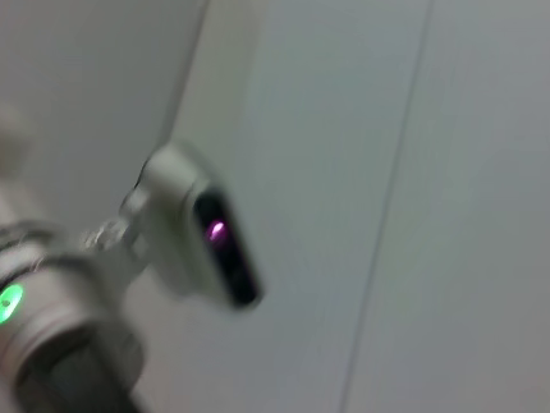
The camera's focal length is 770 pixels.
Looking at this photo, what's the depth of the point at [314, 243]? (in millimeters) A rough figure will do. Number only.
797

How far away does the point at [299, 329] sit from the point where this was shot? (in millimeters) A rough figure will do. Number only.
779

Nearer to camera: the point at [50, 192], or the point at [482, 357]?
point at [482, 357]

